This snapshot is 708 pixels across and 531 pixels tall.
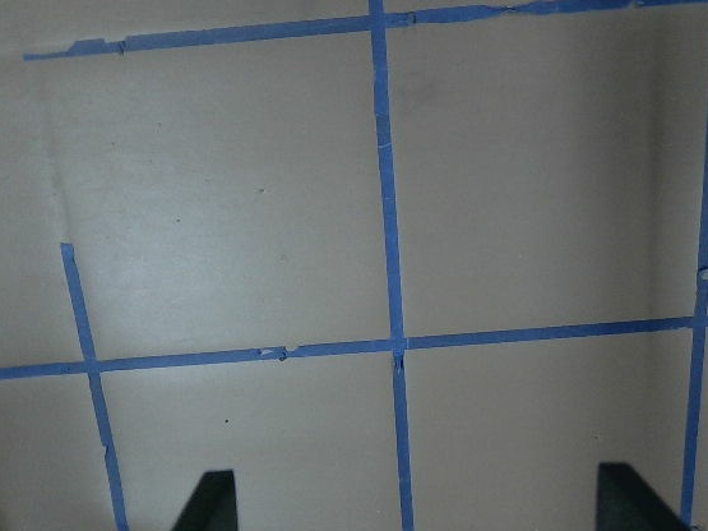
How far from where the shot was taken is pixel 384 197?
0.44 m

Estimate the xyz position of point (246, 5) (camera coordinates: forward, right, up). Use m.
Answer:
(0.407, -0.073, 0.178)

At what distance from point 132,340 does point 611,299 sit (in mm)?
376

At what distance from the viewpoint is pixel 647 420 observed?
1.575ft

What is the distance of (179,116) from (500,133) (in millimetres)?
231

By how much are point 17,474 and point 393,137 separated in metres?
0.42

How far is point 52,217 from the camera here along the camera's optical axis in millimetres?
449

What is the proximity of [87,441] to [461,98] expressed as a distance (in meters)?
0.41

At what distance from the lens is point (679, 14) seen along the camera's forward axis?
1.314 feet

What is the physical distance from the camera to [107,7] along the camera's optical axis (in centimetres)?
41.0

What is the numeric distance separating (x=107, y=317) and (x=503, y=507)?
0.36m

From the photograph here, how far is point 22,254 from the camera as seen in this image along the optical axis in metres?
0.46

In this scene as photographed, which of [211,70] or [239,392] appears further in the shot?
[239,392]

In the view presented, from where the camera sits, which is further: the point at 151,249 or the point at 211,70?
the point at 151,249

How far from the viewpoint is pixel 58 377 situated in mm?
483

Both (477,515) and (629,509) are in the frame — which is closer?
(629,509)

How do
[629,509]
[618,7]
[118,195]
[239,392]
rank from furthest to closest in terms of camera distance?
1. [239,392]
2. [118,195]
3. [618,7]
4. [629,509]

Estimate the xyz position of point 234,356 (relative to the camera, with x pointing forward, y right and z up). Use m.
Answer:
(0.474, -0.095, -0.073)

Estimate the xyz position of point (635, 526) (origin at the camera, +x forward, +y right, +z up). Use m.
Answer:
(0.122, 0.059, -0.055)

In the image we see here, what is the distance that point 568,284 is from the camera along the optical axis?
17.80 inches

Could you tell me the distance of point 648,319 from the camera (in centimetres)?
45.8

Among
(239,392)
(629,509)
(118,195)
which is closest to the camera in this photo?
(629,509)

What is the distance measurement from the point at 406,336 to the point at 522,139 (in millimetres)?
172
